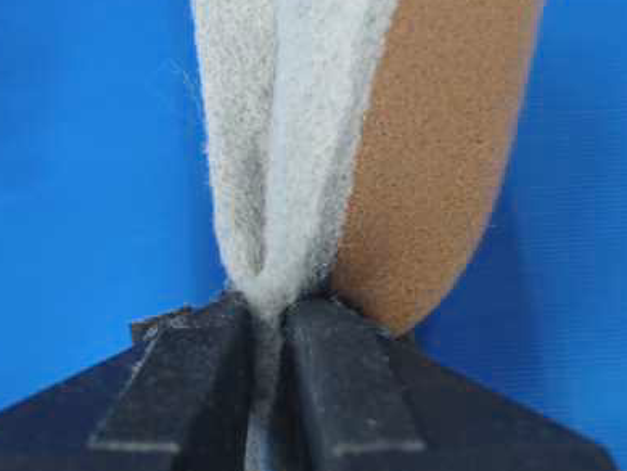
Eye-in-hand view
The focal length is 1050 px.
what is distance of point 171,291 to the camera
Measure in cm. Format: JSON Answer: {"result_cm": 18.1}
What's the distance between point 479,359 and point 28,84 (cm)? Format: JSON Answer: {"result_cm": 9.4}
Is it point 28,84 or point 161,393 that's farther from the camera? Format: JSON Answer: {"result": "point 28,84"}
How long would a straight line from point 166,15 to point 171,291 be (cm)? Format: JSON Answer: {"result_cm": 5.0}
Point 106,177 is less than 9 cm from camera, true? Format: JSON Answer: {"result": false}
